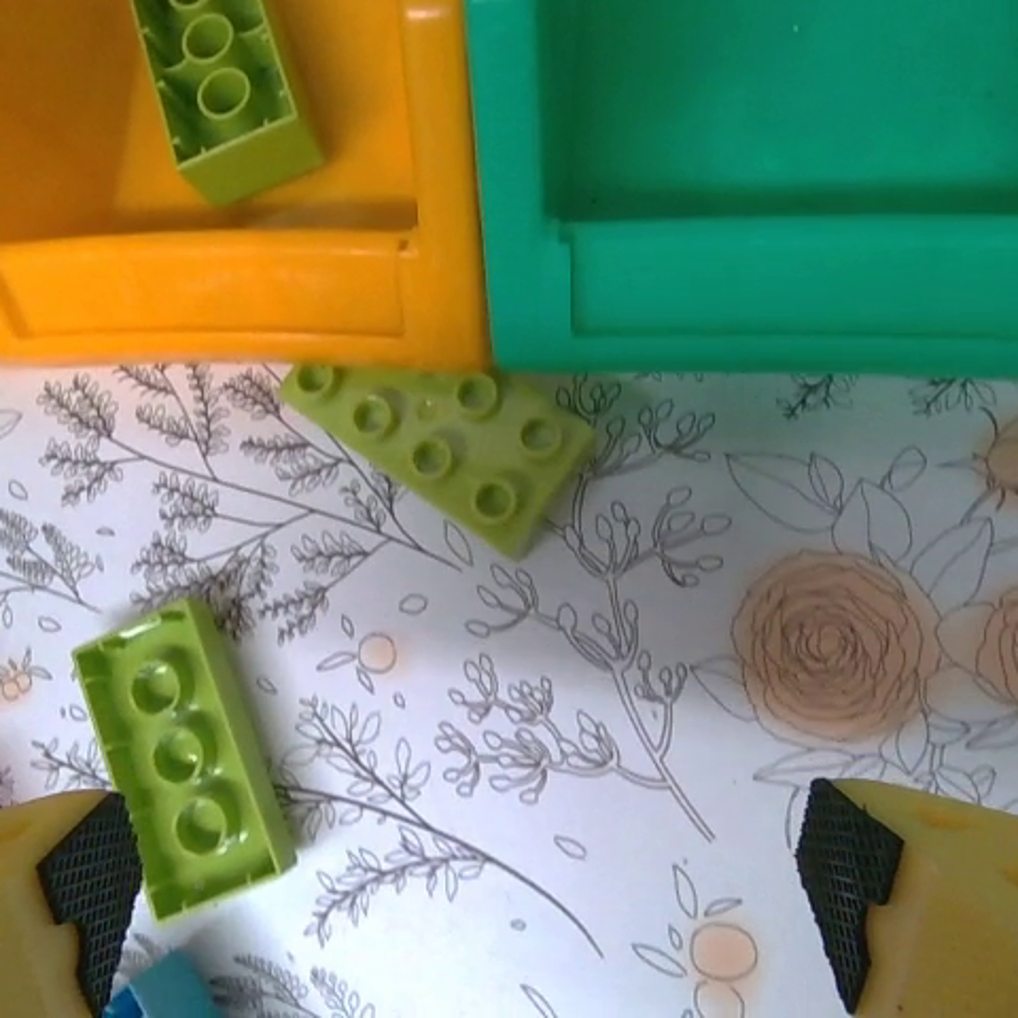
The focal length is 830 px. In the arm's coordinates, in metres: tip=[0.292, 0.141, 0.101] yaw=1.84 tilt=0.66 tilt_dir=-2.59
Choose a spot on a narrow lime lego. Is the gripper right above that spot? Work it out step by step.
Narrow lime lego: pixel (181, 756)
Where the gripper would land: (552, 751)
Offset right in the picture ≈ -0.083 m
Offset up in the picture ≈ 0.000 m
Picture right, in the arm's axes = (cos(yaw), sin(yaw)) = (cos(1.84), sin(1.84)) = (-0.266, 0.964)
Picture up, in the arm's axes = (-sin(yaw), cos(yaw)) = (-0.964, -0.266)
Move = offset right · picture right + offset up · picture up = -0.083 · (-0.266, 0.964) + 0.000 · (-0.964, -0.266) = (0.022, -0.080) m
Target = tip + move = (0.292, 0.141) + (0.022, -0.080) = (0.314, 0.061) m
Length of the move = √(0.022² + (-0.080)²) = 0.083 m
Lined up (within 0.02 m)? 0.083 ≥ 0.02, so no
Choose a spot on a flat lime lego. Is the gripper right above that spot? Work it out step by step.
Flat lime lego: pixel (435, 450)
Where the gripper would land: (552, 751)
Offset right in the picture ≈ -0.018 m
Offset up in the picture ≈ 0.062 m
Picture right, in the arm's axes = (cos(yaw), sin(yaw)) = (cos(1.84), sin(1.84)) = (-0.266, 0.964)
Picture up, in the arm's axes = (-sin(yaw), cos(yaw)) = (-0.964, -0.266)
Move = offset right · picture right + offset up · picture up = -0.018 · (-0.266, 0.964) + 0.062 · (-0.964, -0.266) = (-0.055, -0.034) m
Target = tip + move = (0.292, 0.141) + (-0.055, -0.034) = (0.237, 0.107) m
Length of the move = √((-0.055)² + (-0.034)²) = 0.065 m
Lined up (within 0.02 m)? 0.065 ≥ 0.02, so no
